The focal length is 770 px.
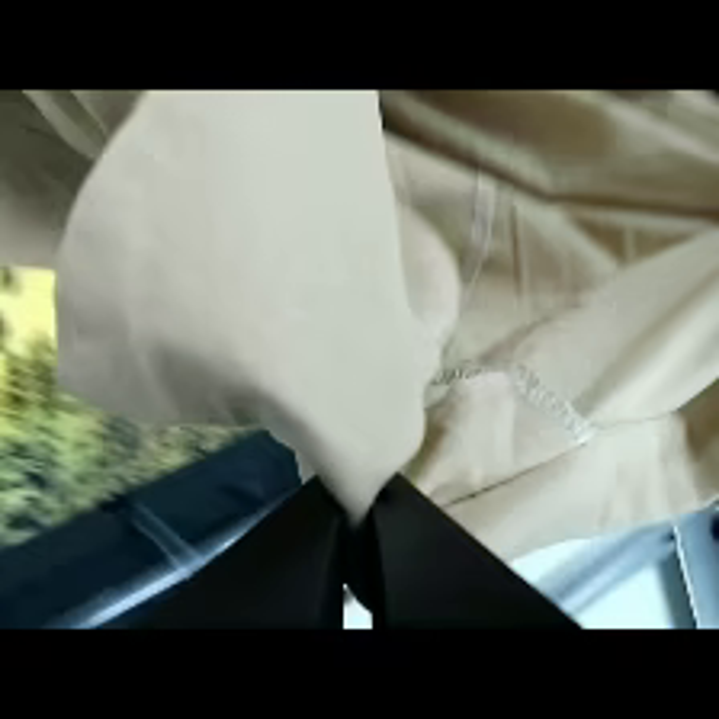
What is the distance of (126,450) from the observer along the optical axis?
0.347m

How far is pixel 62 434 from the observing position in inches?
13.19

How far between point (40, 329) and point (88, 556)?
0.339 feet

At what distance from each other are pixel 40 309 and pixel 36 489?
7.7cm

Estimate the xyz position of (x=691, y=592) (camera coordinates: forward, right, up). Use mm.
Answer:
(565, 262, -161)

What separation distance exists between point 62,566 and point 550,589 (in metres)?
0.303

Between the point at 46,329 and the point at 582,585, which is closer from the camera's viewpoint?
the point at 46,329

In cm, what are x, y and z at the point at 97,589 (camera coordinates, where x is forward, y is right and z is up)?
(34.6, -10.6, -9.7)

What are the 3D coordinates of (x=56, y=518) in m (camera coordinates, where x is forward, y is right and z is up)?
(0.337, -0.122, -0.064)

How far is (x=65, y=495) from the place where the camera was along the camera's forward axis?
33.8 centimetres

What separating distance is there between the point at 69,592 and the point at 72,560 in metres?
0.014

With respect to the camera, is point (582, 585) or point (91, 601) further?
point (582, 585)

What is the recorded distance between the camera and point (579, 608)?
503 mm

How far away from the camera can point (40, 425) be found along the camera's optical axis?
1.083ft

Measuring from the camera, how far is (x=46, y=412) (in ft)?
1.085

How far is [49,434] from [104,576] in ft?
0.227

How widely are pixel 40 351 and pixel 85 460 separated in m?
0.052

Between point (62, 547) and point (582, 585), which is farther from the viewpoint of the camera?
point (582, 585)

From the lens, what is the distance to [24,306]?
318mm

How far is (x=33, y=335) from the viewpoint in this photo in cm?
32.4

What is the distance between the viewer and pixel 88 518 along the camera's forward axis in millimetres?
342
